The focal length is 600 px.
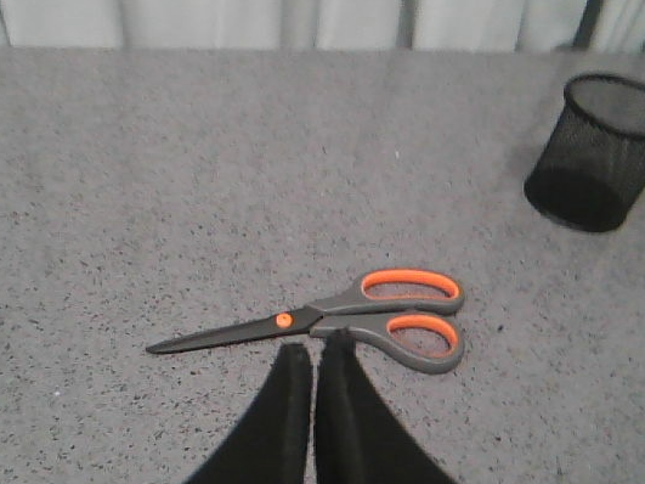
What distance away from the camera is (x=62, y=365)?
1.092ft

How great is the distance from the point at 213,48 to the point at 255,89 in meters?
0.085

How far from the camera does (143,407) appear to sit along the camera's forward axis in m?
0.322

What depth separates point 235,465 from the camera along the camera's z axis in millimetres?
74

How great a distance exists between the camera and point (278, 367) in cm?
10.1

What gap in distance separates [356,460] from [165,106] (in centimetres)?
48.8

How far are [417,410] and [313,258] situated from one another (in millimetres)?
125

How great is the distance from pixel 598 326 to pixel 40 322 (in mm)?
352

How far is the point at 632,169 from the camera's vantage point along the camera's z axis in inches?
16.91

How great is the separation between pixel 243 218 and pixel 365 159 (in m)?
0.128

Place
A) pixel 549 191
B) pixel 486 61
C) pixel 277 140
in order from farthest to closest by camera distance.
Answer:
pixel 486 61 → pixel 277 140 → pixel 549 191

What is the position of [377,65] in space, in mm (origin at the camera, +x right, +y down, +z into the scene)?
(58, -187, 627)

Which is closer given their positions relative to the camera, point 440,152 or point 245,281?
point 245,281

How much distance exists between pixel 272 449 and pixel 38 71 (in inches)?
21.49

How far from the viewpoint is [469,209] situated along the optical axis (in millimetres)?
475

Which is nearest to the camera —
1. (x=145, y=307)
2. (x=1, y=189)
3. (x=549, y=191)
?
(x=145, y=307)

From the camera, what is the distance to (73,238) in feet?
1.307

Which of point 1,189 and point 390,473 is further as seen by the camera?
point 1,189

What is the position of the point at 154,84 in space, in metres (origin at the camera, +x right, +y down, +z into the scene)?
(-0.153, -0.144, 0.542)

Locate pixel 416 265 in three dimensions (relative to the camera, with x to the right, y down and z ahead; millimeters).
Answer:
(66, 17, 426)

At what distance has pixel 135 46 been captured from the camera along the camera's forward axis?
0.597 metres

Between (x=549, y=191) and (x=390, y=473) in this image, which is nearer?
(x=390, y=473)

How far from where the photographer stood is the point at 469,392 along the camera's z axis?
35.8cm
